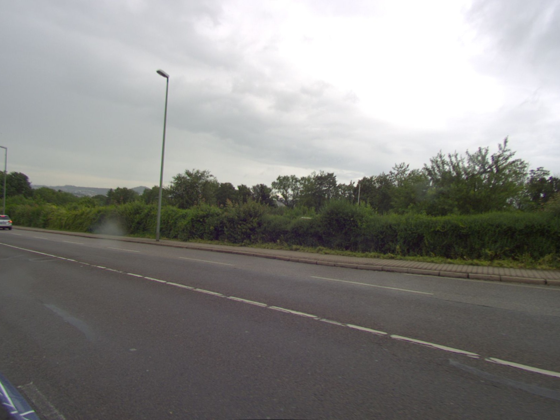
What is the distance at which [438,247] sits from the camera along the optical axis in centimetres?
1310

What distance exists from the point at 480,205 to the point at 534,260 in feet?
16.4

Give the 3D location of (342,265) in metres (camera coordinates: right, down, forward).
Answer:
(2.21, 1.90, 12.38)

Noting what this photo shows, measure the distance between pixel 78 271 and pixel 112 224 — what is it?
2063 cm

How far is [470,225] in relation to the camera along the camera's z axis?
12492mm

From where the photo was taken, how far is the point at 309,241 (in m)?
16.3

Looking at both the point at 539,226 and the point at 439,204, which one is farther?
the point at 439,204

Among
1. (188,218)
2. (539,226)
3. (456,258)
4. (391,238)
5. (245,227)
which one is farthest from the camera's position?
(188,218)

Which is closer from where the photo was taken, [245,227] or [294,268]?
[294,268]

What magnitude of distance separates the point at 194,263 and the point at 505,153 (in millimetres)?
14568

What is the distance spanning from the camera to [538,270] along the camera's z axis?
419 inches

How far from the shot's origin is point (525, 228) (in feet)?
38.2

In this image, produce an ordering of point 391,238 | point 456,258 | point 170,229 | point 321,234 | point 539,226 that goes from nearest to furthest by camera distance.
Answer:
point 539,226 → point 456,258 → point 391,238 → point 321,234 → point 170,229

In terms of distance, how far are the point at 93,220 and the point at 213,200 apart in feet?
36.0

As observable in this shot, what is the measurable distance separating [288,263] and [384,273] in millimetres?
3746

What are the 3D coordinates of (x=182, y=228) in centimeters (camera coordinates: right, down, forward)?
(-612, 110, 2186)

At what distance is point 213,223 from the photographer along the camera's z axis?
67.2 ft

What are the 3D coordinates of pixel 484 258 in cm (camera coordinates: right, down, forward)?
(704, 163, 1212)

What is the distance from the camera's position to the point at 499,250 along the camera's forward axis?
39.1ft

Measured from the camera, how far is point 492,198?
51.4 feet

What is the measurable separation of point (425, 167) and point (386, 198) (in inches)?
2384

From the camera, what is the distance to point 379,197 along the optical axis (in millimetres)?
76462
